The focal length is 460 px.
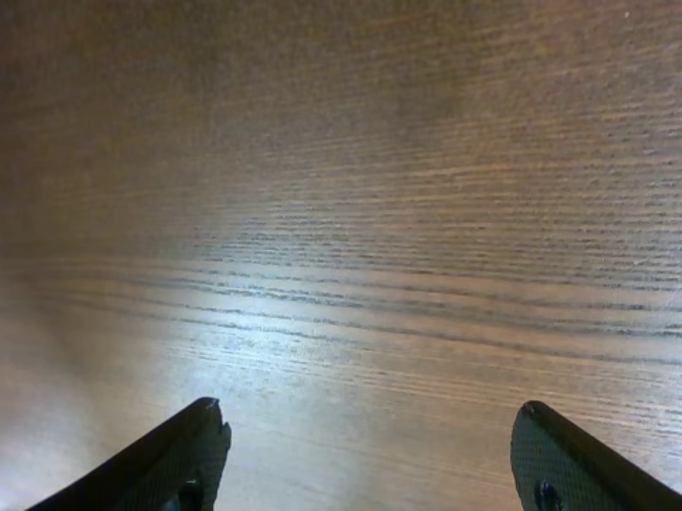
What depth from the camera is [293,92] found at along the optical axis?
0.163 meters

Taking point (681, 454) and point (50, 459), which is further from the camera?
point (50, 459)

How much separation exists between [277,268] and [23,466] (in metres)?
0.452

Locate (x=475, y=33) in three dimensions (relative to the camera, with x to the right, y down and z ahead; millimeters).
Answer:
(38, -63, 128)

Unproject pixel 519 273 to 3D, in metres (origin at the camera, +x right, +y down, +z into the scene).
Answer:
(0.060, 0.006, 0.152)

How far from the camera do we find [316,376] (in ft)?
0.722

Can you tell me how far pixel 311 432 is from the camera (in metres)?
0.240

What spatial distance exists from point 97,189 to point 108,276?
53mm

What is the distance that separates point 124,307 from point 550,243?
9.08 inches

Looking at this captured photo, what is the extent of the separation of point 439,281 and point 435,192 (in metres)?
0.034

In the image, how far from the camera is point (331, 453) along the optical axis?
241mm

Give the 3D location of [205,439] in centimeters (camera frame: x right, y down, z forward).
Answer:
(-2.5, 3.4, 8.7)

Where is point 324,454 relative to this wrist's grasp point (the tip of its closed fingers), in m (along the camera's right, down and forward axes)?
(-0.014, 0.071, 0.149)

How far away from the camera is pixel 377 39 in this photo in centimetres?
14.1

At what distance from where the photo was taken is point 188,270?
0.230m

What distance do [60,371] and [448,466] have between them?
0.943ft

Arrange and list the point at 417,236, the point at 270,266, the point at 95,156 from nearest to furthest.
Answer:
the point at 417,236 < the point at 270,266 < the point at 95,156

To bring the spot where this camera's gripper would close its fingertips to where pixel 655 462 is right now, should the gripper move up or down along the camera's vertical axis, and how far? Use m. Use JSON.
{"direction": "down", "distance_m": 0.039}

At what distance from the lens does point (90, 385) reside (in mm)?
332

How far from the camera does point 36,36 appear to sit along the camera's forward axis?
210mm

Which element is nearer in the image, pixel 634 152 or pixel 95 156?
pixel 634 152

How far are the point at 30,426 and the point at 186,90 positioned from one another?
15.14 inches

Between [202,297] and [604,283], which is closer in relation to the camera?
[604,283]

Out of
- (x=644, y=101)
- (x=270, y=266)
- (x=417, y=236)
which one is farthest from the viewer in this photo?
(x=270, y=266)

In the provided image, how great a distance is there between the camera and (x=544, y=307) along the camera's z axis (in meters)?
0.152

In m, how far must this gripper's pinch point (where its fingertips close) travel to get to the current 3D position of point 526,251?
0.085

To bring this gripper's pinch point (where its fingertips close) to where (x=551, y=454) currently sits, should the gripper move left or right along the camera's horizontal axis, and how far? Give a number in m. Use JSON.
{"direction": "right", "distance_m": 0.030}
